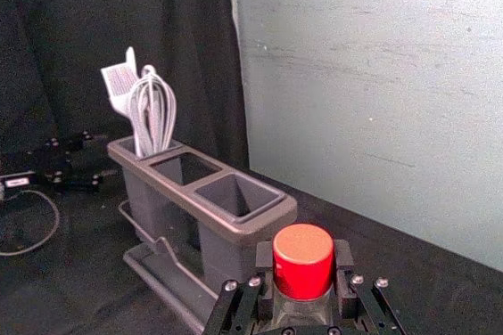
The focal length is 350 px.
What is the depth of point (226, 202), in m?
0.32
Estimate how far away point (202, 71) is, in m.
1.00
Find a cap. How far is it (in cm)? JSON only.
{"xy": [298, 279], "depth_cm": 14.0}
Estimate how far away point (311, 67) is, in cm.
87.5
